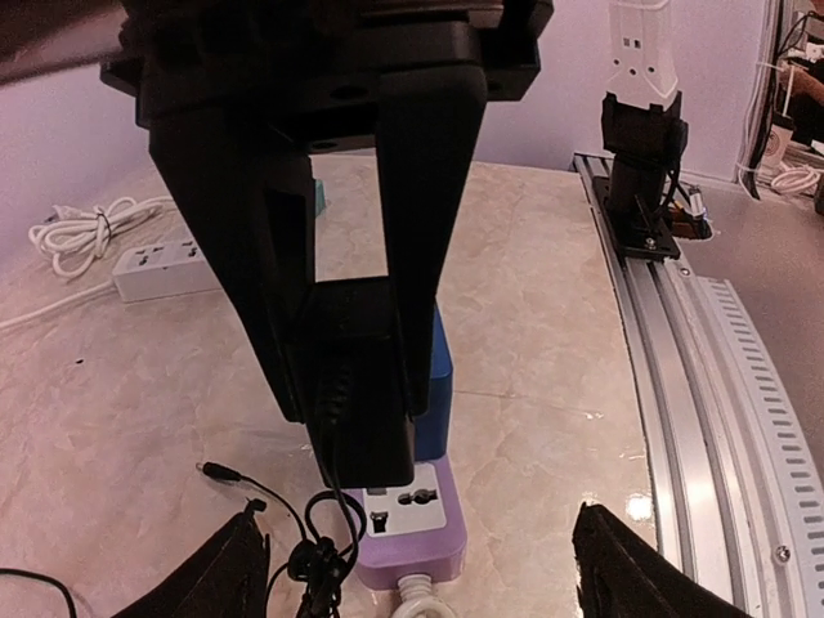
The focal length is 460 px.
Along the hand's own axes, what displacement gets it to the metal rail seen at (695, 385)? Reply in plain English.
Go 19.4cm right, 7.8cm down and 15.6cm forward.
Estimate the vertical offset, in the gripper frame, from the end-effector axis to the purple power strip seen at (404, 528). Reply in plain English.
Move the gripper 7.2cm down.
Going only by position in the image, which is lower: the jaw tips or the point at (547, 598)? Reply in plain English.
In the image, the point at (547, 598) appears lower than the jaw tips.
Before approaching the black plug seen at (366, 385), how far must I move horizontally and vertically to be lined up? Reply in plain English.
Move the gripper 1.2cm left and 2.8cm up.
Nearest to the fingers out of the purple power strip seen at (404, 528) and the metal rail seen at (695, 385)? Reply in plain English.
Closer one's the purple power strip.
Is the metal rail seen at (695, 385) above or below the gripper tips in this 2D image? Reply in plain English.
The metal rail seen at (695, 385) appears above the gripper tips in the 2D image.
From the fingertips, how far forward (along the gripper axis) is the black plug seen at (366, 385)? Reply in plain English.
2.1cm.
